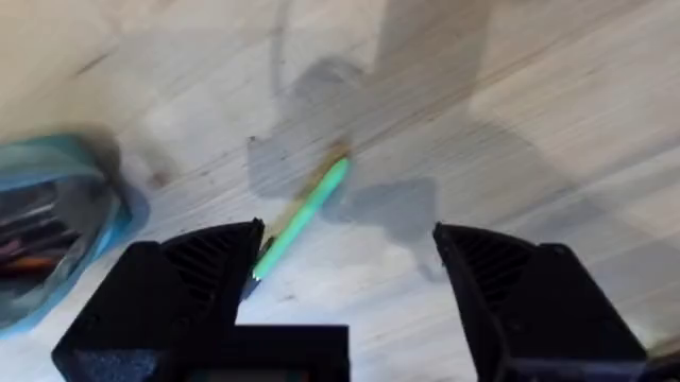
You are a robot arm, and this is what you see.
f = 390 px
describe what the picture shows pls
Two black gripper fingers reach over a light wood surface with a bright green pen-like stick between them, a teal container at the left, and shadows across the surface.
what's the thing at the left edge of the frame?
A teal open container with dark items inside
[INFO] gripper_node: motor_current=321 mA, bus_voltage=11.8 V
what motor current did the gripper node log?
The gripper node logged a motor current of 321 mA.
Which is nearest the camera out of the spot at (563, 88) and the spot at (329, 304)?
The spot at (563, 88).
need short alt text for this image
Wrist-camera view of a robot gripper over a pale wooden surface with a green pen-like stick on it.
